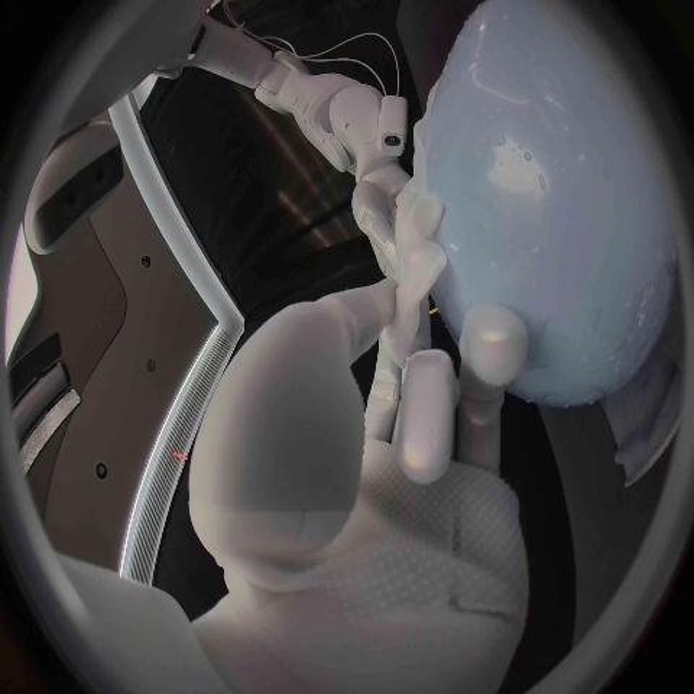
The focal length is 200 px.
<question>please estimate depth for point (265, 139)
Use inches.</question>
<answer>about 29.5 inches</answer>
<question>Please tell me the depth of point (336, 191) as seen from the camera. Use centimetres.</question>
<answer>about 92.6 centimetres</answer>
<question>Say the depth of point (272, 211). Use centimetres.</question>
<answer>about 101.1 centimetres</answer>
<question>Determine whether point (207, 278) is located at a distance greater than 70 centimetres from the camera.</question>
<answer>yes</answer>
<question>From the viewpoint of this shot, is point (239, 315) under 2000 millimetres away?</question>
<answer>yes</answer>
